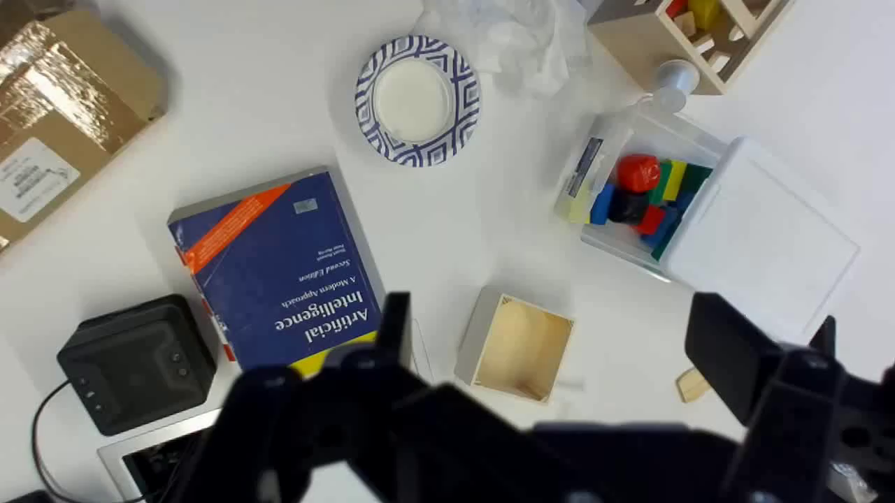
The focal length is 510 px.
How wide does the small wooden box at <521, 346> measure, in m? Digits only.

0.148

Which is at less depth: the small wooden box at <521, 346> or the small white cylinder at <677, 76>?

small white cylinder

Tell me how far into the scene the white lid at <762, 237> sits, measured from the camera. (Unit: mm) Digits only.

715

